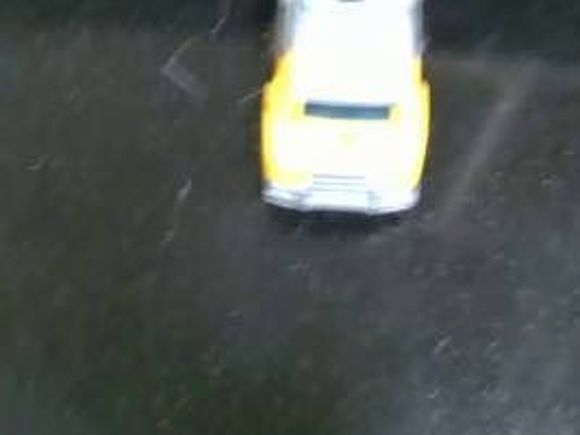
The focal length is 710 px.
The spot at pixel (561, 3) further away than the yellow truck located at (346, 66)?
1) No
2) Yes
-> 2
